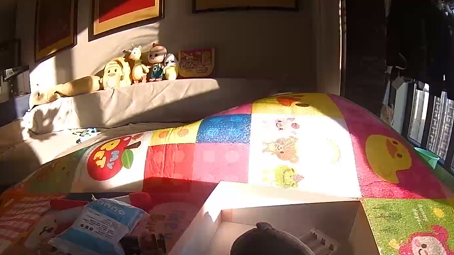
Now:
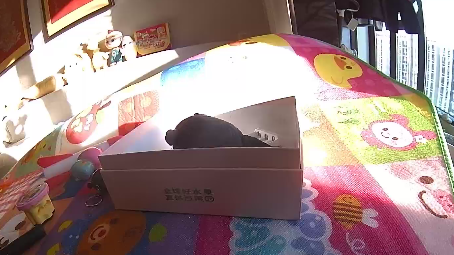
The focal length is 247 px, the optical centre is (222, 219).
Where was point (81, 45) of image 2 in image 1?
[124, 53]
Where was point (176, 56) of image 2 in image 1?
[216, 86]
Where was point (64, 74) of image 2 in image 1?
[102, 79]
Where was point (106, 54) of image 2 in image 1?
[147, 68]
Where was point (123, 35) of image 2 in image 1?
[167, 51]
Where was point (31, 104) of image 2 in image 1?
[63, 100]
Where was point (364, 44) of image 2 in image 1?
[402, 99]
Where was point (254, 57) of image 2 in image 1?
[304, 127]
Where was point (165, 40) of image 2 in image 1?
[209, 66]
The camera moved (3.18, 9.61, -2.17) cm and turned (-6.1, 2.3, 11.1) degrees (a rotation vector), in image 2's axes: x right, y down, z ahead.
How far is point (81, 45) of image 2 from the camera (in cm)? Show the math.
Match in image 1: (124, 53)
Lens distortion: too large to triangulate
Depth by eye ≈ 128.7 cm
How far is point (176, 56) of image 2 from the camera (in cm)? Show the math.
Match in image 1: (216, 86)
Lens distortion: too large to triangulate
Depth by eye ≈ 120.8 cm
